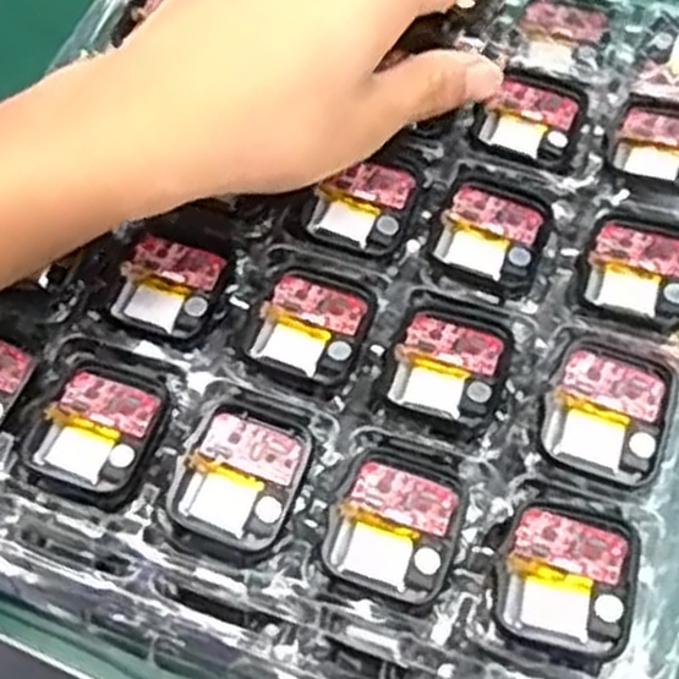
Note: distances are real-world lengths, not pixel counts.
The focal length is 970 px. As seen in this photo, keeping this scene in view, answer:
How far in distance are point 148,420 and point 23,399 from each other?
41 mm

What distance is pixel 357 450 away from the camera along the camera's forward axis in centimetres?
30.0

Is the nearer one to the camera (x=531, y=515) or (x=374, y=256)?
(x=531, y=515)

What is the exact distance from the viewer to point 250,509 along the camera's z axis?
294 millimetres

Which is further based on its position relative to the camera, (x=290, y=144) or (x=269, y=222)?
(x=269, y=222)

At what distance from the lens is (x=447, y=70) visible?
34.3 centimetres

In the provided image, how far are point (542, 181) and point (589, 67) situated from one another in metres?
0.068

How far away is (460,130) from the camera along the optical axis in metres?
0.360

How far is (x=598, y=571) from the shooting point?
280 mm

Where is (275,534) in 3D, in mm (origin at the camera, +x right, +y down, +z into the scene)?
(-19, 58, 289)

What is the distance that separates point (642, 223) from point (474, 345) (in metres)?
0.076

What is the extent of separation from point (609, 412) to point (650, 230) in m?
0.072

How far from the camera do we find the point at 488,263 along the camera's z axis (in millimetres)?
329

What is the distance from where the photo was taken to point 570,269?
330 millimetres

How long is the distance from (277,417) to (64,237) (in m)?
0.086

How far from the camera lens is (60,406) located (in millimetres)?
309

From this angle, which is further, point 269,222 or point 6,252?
point 269,222

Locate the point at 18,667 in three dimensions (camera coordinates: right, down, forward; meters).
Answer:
(-0.338, 0.345, 1.015)

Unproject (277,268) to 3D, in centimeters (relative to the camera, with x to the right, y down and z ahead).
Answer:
(-2.1, -2.4, 33.2)

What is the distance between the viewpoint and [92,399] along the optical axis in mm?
312

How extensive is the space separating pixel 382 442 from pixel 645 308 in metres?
0.098
